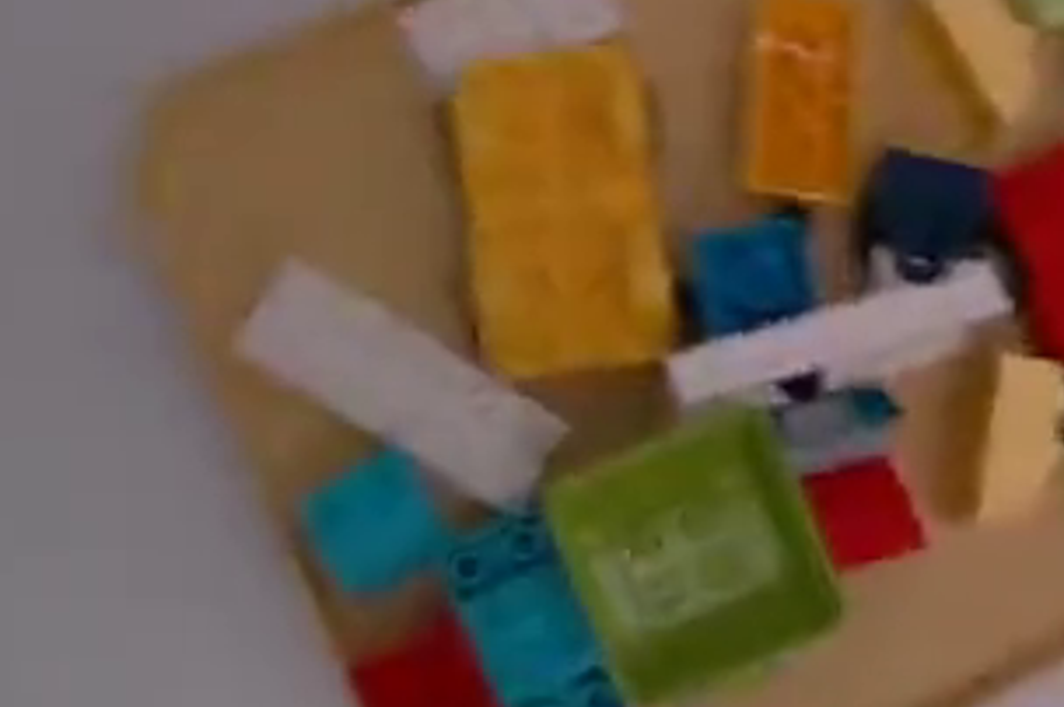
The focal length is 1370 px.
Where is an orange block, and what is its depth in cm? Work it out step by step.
Location: (803, 106)
Edges: (739, 96), (858, 101)
Apparent size = √((858 − 739)² + (101 − 96)²) = 119 px
Real size ≈ 3.6 cm
Distance from the camera = focal length × real size ÷ apparent size = 1370 × 3.6 ÷ 119 = 41.4 cm
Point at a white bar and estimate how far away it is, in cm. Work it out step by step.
Location: (845, 337)
Edges: (672, 394), (1008, 297)
Apparent size = √((1008 − 672)² + (394 − 297)²) = 350 px
Real size ≈ 9.9 cm
Distance from the camera = focal length × real size ÷ apparent size = 1370 × 9.9 ÷ 350 = 38.8 cm
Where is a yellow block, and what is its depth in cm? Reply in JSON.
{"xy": [565, 218], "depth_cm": 39.2}
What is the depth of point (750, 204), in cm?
41.8
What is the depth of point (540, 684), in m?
0.370
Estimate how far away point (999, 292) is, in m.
0.381
